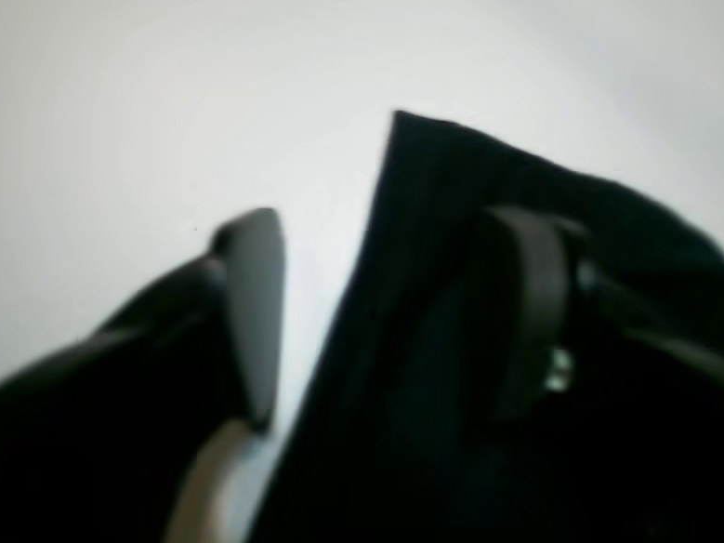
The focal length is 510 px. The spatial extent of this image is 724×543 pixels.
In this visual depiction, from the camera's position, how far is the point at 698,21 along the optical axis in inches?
4.95

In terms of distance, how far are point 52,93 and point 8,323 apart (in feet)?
0.20

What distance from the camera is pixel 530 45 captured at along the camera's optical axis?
130mm

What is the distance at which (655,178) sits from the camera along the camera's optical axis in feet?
0.39

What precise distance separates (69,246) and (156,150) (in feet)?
0.10

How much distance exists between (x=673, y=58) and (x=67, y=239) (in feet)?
0.52

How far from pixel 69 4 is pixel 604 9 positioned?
0.15 m

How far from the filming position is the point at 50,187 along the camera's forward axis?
0.13 m

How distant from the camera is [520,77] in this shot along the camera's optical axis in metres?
0.13

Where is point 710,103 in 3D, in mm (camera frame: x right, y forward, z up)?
(86, 121, 42)

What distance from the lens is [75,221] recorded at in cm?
12.8

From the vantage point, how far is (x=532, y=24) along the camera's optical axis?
0.13 metres

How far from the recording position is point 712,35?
125 millimetres

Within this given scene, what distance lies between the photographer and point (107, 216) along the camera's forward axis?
0.420ft

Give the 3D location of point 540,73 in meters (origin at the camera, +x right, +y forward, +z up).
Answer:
(0.046, 0.128, 0.051)

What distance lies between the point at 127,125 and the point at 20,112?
0.098 ft

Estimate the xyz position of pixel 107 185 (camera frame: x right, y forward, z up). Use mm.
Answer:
(-64, 130, 22)
